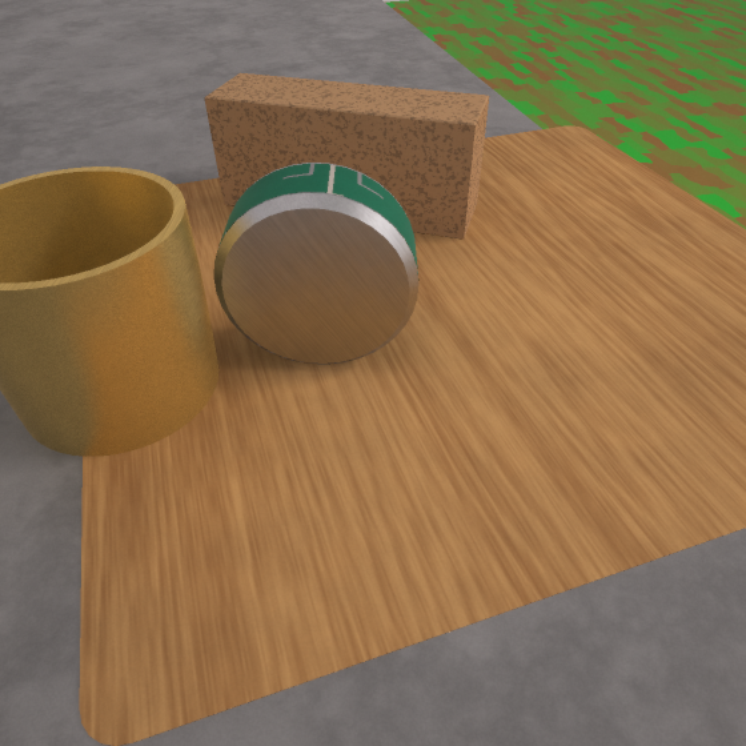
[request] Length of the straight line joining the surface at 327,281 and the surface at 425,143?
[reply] 13.1 cm
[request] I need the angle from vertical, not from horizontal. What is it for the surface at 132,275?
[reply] 0 deg
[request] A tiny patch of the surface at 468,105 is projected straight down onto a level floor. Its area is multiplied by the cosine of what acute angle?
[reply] 0 deg
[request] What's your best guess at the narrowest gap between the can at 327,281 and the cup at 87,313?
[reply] 0.5 cm
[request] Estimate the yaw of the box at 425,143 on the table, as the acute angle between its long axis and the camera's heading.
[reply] 73 deg
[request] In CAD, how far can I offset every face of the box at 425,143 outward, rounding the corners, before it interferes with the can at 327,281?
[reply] 8.8 cm
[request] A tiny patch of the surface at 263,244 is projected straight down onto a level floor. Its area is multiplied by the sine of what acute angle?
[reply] 0 deg
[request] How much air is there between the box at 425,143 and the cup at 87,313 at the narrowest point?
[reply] 12.1 cm
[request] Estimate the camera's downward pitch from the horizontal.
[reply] 42 deg
